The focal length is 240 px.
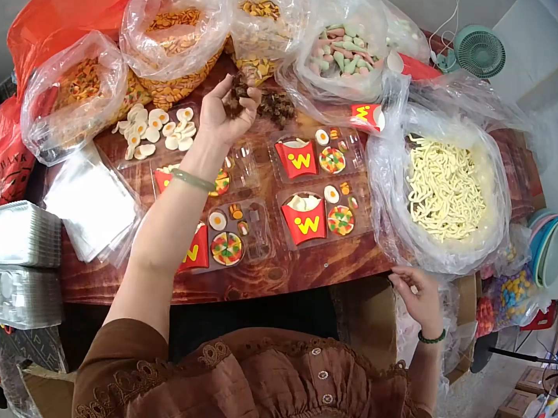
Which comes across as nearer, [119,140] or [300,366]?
[300,366]

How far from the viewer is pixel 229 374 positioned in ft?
0.576

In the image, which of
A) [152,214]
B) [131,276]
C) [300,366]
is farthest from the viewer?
[152,214]

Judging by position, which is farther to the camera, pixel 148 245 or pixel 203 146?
pixel 203 146

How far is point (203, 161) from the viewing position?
1.054ft

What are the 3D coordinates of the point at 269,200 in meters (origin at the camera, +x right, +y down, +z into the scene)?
(-0.017, -0.017, 0.451)

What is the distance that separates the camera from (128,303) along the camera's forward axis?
0.733 ft

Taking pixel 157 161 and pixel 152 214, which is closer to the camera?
pixel 152 214

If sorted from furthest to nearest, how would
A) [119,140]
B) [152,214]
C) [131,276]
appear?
[119,140], [152,214], [131,276]

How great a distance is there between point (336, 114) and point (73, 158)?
0.624 metres

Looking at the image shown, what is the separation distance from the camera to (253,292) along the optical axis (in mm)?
418

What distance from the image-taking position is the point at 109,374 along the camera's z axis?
0.112 m

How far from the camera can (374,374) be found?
0.242m

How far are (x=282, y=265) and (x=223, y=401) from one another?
296 mm

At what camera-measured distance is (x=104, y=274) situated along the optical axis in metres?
0.379

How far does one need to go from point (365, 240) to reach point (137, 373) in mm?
449

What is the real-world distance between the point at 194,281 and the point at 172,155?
25.5 centimetres

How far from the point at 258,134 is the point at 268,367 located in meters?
0.421

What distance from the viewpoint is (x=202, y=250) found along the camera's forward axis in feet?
1.316

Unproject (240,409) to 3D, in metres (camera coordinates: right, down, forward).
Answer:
(-0.027, 0.167, 0.145)

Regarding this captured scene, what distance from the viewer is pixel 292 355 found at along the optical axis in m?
0.252

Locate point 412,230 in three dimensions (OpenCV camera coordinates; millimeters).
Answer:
(288, 45, 457)

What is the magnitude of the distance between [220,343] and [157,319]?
7.8 cm
